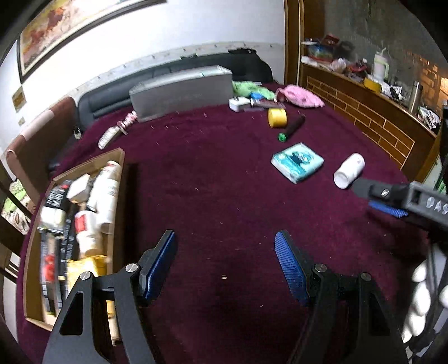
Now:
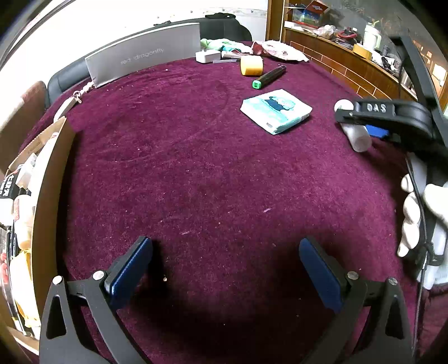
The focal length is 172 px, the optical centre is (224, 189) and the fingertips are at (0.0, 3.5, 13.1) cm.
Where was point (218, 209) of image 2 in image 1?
[255, 237]
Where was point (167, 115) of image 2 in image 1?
[214, 162]
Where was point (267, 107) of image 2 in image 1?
[290, 162]
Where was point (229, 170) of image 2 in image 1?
[263, 210]
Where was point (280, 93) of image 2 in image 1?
[300, 147]
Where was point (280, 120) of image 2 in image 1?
[299, 173]
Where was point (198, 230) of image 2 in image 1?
[242, 251]
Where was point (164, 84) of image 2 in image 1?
[207, 131]
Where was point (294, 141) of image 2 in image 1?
[309, 188]
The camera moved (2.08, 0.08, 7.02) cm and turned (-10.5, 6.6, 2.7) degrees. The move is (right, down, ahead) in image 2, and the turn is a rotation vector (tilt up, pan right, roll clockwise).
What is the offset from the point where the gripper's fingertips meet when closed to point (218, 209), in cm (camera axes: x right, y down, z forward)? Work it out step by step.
Match in image 1: (255, 237)
Lens distortion: too large to triangulate
Estimated depth: about 12.3 cm
Right of the camera = (x - centre x) * depth / focal length = (218 - 224) * 12.3 / 172 = -0.4 cm
Down from the camera = (y - centre y) * depth / focal length = (209 - 189) * 12.3 / 172 = 1.4 cm
Offset = (right, down, depth) - fingertips = (-0.4, 1.4, 12.3) - (0.0, 3.5, 13.1) = (-0.4, -2.1, -0.8) cm
Between the fingers? no
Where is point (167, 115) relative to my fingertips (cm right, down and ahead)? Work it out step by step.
Match in image 1: (214, 162)
Lens distortion: too large to triangulate
Estimated depth: about 18.8 cm
Right of the camera: about -7.0 cm
Down from the camera: about -9.1 cm
Offset = (right, down, depth) - fingertips = (-7.0, -9.1, 18.8) - (0.0, 3.5, 13.1) = (-7.0, -12.6, 5.7) cm
Between the fingers? no
